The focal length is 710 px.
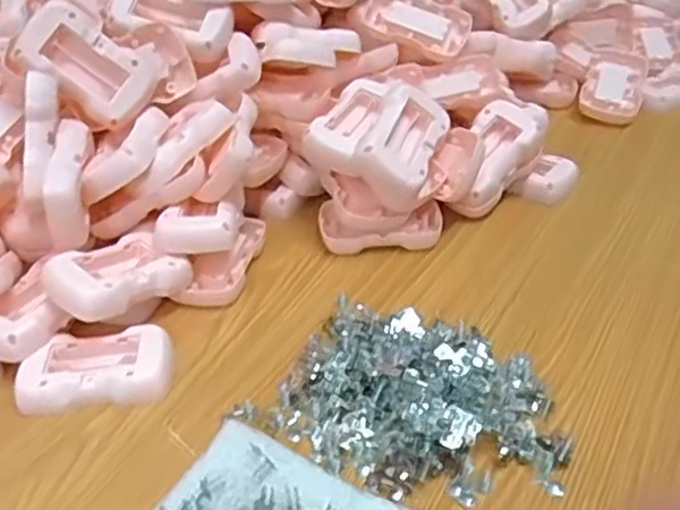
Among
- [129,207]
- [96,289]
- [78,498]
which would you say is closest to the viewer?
[78,498]

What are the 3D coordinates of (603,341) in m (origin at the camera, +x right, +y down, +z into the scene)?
(0.160, 0.053, 0.435)

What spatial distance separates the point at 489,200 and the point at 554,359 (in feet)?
0.551

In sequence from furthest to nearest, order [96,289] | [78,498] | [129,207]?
[129,207]
[96,289]
[78,498]

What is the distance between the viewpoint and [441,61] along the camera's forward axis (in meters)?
0.604

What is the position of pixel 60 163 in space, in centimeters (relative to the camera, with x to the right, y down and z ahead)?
(-17.5, -5.7, 44.8)

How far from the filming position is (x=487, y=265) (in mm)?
518

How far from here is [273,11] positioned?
563mm

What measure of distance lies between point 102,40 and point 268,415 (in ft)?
0.913

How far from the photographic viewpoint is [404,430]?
36.6 cm

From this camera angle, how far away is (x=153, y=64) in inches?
20.12

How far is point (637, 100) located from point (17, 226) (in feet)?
1.820

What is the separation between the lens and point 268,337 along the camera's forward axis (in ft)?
1.507

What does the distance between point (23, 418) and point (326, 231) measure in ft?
0.800

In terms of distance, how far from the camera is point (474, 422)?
0.372 m

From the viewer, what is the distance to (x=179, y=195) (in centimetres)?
48.8

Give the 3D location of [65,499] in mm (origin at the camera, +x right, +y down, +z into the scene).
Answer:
(-139, 124, 361)

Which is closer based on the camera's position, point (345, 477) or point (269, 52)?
point (345, 477)

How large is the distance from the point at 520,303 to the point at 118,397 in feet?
0.848

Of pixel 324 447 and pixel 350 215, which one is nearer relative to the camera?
pixel 324 447

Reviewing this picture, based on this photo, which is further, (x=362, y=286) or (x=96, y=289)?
(x=362, y=286)

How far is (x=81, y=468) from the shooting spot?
377 mm

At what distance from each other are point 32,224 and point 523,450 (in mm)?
344
